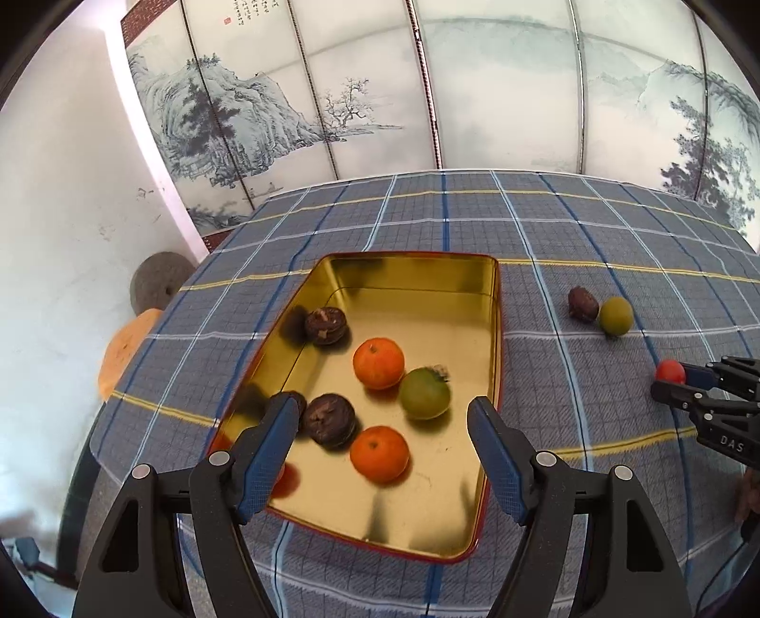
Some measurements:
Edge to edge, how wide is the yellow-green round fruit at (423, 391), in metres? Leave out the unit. 0.034
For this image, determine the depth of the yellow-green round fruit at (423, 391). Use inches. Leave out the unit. 7.4
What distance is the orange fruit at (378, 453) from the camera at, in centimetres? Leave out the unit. 16.5
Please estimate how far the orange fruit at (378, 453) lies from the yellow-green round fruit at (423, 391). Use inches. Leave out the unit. 2.0
